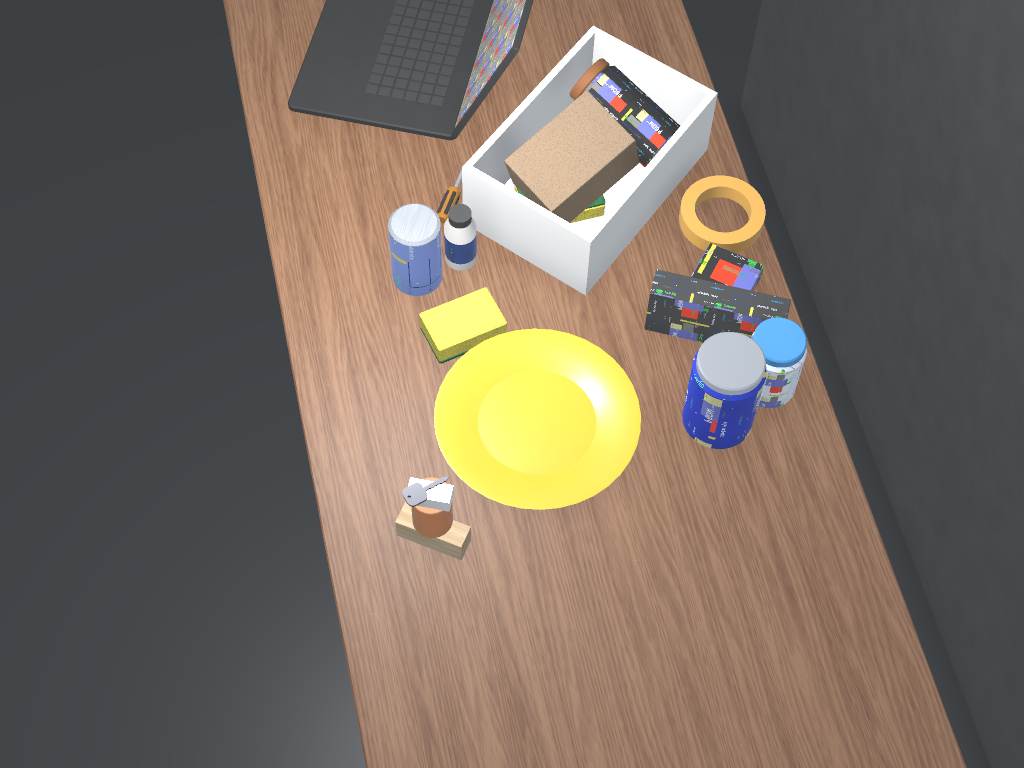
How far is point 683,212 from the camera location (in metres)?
2.228

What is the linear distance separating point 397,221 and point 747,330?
462 millimetres

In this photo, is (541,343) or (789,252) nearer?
(541,343)

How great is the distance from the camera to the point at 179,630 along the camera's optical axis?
2.709 meters

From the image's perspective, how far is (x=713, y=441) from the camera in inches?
80.82

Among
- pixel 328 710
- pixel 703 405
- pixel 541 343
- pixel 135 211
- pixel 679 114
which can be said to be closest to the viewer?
pixel 703 405

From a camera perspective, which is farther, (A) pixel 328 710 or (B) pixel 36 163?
(B) pixel 36 163

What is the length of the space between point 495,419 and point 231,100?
142.8 centimetres

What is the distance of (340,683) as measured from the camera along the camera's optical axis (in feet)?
8.750

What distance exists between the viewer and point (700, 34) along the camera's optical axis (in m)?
3.372

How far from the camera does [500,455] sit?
2.061 metres

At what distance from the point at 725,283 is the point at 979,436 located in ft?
1.686

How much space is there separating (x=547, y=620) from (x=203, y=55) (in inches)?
70.21

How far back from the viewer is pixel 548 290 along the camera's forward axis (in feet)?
7.187

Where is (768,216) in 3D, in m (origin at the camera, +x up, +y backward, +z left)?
(0.316, -3.145, -0.484)

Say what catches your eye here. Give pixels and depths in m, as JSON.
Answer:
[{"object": "box", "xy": [573, 158], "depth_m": 2.145}, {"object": "bottle", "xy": [460, 238], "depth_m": 2.143}]

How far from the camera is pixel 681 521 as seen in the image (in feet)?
6.639

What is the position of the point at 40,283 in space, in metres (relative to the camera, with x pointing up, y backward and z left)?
(0.184, -3.045, 0.862)
